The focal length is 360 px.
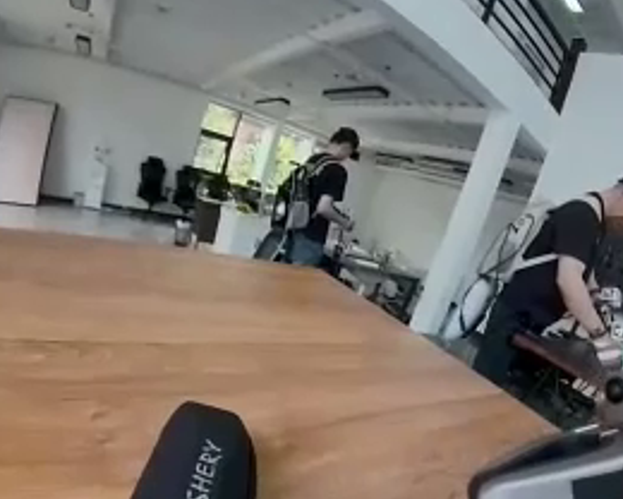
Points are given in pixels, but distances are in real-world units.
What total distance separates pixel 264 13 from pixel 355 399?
344.7 centimetres

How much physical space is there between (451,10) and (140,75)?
390.1 cm

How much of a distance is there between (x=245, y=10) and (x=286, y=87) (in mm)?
1427

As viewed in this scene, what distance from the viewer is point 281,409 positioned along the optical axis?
34.0cm

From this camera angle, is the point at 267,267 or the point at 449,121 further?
the point at 449,121

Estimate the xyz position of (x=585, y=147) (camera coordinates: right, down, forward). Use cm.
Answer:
(251.6, -106.8, 293.3)

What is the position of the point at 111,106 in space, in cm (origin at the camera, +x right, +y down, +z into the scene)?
(-256.9, -192.9, 445.9)

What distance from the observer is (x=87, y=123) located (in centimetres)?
435.6

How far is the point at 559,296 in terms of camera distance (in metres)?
1.285

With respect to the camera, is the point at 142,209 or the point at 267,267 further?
the point at 142,209

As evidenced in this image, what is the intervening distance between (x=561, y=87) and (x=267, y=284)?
410.6 cm

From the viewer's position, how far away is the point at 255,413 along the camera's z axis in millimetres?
320

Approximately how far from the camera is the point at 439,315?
3025 mm

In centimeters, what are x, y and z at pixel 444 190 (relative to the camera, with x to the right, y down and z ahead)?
(169.3, -79.5, 457.2)

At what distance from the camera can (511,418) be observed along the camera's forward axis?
447mm

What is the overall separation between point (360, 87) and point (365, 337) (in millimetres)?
3748

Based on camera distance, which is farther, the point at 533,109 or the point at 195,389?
the point at 533,109

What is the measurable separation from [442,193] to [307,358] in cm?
453.2

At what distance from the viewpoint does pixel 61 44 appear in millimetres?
3842

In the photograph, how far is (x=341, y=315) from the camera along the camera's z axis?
0.677 m

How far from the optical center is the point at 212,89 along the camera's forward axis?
16.063 feet

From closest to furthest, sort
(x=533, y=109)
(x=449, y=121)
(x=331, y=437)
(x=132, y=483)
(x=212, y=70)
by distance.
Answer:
1. (x=132, y=483)
2. (x=331, y=437)
3. (x=533, y=109)
4. (x=449, y=121)
5. (x=212, y=70)

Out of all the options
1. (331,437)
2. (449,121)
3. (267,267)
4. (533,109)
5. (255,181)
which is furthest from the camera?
(255,181)
